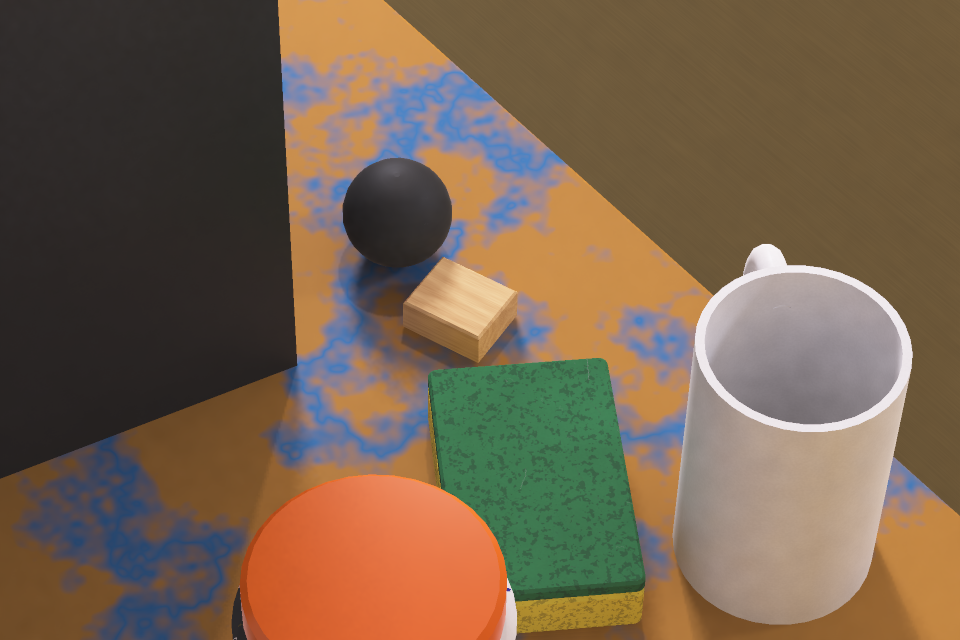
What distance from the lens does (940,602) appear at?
94.3 centimetres

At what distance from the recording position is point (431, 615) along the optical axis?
0.760 m

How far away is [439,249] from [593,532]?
15.7 centimetres

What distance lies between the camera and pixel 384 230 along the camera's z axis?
100.8cm

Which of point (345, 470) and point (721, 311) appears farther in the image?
point (345, 470)

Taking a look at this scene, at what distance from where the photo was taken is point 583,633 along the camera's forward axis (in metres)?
0.933

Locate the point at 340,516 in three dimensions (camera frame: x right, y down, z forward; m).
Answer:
(-0.038, 0.054, 0.781)

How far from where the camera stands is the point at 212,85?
2.898 ft

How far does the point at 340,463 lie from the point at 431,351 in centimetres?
5.9

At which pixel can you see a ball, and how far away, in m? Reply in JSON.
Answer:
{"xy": [397, 212], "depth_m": 1.006}

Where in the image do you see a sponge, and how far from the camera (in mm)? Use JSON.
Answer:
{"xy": [544, 485], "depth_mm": 941}

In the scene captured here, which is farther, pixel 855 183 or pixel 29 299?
pixel 855 183

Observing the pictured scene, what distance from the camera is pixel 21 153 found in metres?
0.864

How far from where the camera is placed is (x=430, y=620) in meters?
0.759

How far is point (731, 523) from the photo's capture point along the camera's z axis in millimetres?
904

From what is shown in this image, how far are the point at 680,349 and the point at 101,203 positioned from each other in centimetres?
22.9

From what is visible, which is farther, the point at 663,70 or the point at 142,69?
the point at 663,70

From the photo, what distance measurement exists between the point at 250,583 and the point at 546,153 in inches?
13.67

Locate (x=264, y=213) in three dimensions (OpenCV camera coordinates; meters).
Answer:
(-0.071, -0.035, 0.938)
